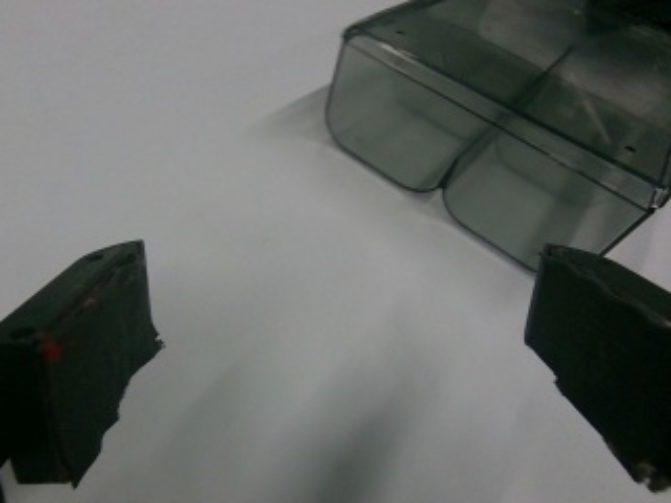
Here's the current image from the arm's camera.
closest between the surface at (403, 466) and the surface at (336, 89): The surface at (403, 466).
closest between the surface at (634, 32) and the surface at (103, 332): The surface at (103, 332).
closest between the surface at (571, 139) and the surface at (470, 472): The surface at (470, 472).
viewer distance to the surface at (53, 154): 16.2 cm.
